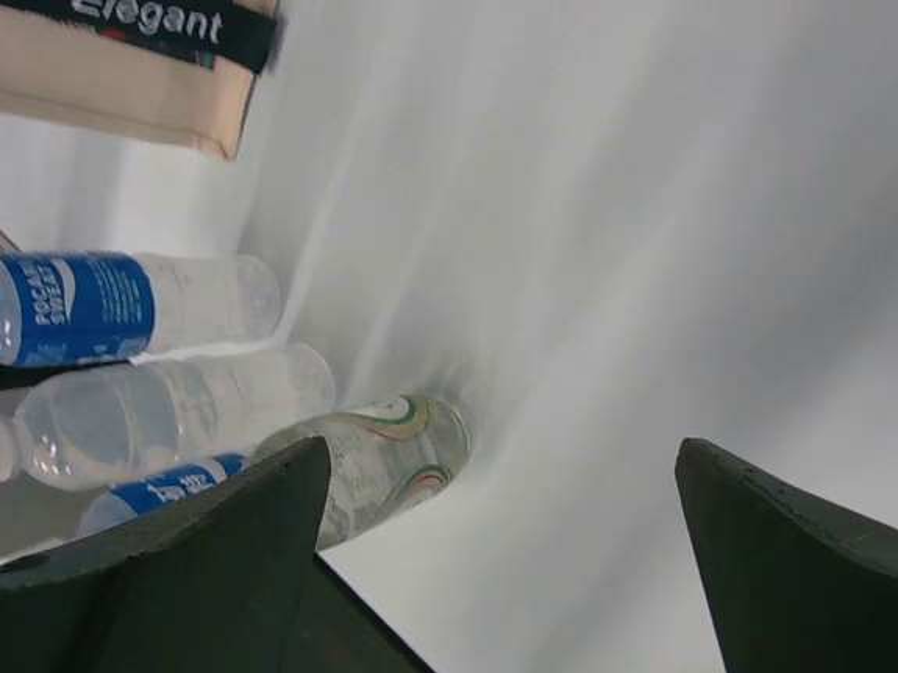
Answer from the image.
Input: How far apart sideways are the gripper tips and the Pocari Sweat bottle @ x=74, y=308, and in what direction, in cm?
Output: left: 23.2 cm
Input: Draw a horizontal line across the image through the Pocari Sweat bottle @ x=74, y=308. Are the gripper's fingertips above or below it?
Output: below
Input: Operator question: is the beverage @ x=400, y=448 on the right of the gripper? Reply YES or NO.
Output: NO
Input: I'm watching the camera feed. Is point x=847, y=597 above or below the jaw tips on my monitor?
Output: below
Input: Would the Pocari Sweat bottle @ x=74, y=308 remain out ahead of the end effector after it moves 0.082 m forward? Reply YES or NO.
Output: YES
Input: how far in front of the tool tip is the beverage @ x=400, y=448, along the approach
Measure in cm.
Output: 9.0 cm
